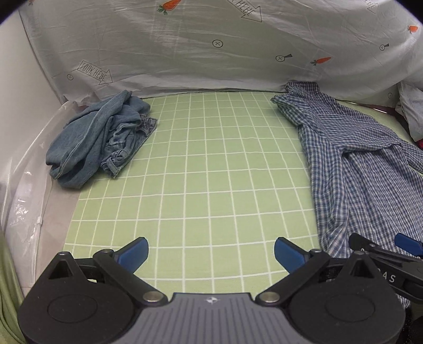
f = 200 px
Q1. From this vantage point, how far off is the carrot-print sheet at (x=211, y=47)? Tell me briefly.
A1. Along the camera's viewing axis, the carrot-print sheet at (x=211, y=47) is 46.5 centimeters out.

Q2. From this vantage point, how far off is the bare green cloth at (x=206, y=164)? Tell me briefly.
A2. Along the camera's viewing axis, the bare green cloth at (x=206, y=164) is 37.9 centimeters out.

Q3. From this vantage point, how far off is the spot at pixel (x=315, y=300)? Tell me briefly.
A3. Along the camera's viewing axis, the spot at pixel (x=315, y=300) is 5.3 centimeters out.

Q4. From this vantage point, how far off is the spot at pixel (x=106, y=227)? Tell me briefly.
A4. Along the camera's viewing axis, the spot at pixel (x=106, y=227) is 29.7 centimeters out.

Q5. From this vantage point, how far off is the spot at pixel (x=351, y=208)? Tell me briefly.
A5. Along the camera's viewing axis, the spot at pixel (x=351, y=208) is 29.5 centimeters out.

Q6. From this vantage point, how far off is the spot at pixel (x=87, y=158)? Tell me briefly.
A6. Along the camera's viewing axis, the spot at pixel (x=87, y=158) is 34.0 centimeters out.

